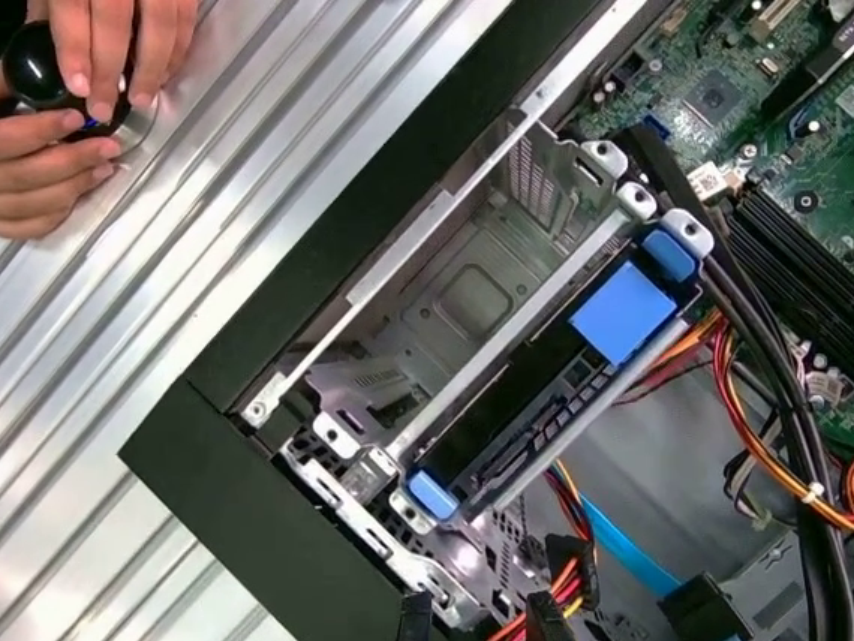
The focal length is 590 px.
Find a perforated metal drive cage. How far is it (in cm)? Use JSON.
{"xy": [459, 300], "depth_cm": 34.2}
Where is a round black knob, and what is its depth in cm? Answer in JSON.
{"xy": [32, 62], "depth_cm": 31.8}
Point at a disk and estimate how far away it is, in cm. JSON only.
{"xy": [556, 421], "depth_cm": 19.4}
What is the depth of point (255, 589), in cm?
18.4
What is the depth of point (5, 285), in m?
0.381
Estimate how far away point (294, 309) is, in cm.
17.8
